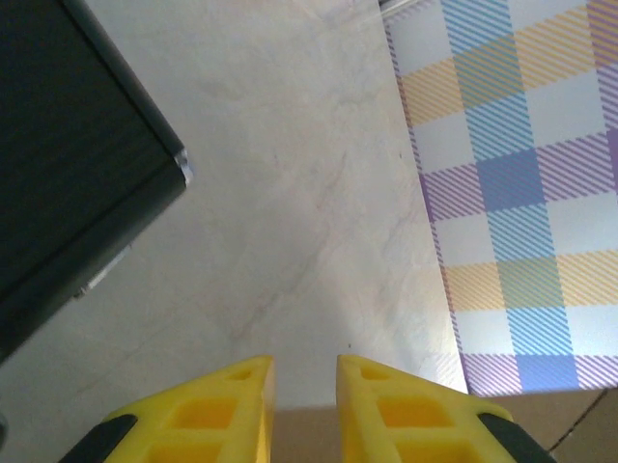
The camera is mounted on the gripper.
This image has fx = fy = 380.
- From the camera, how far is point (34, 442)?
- Its depth is about 146 mm.
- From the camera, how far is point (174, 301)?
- Its depth is about 207 mm.
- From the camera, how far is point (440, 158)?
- Its depth is about 659 mm.
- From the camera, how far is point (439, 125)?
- Its depth is about 648 mm.
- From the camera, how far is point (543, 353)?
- Its depth is about 646 mm.
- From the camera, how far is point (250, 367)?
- Its depth is about 83 mm.
